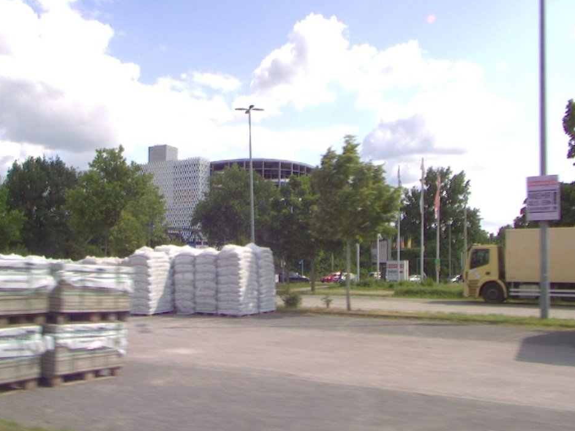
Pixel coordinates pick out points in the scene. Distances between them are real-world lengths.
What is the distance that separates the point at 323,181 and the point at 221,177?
52660 mm

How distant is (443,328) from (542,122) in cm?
650

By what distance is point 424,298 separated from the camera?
35.6 metres

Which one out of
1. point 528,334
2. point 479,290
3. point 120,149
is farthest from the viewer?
point 120,149

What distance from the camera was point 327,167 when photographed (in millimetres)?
20147

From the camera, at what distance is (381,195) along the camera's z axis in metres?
19.5

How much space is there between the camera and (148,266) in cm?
1850

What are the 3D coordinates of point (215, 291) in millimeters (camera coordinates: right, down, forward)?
(-2318, 2334, 18849)

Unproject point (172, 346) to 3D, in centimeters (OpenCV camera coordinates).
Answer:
(-226, 248, 1149)

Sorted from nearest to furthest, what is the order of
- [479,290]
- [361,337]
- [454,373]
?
[454,373] → [361,337] → [479,290]

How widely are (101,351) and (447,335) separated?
31.5 ft

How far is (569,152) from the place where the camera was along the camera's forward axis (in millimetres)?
55683

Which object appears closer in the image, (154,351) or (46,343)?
(46,343)

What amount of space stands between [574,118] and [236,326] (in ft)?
161

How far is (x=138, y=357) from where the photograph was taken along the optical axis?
32.5 ft

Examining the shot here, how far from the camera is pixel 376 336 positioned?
14.2m

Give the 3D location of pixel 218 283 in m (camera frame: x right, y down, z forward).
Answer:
(-2.19, 2.08, 18.81)

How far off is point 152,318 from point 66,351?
437 inches

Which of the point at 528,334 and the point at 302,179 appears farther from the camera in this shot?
the point at 302,179

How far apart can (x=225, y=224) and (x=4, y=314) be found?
61.5 meters

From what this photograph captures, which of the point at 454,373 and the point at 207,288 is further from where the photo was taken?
the point at 207,288

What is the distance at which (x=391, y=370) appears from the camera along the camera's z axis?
31.0 ft

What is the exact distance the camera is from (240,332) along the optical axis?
1463cm
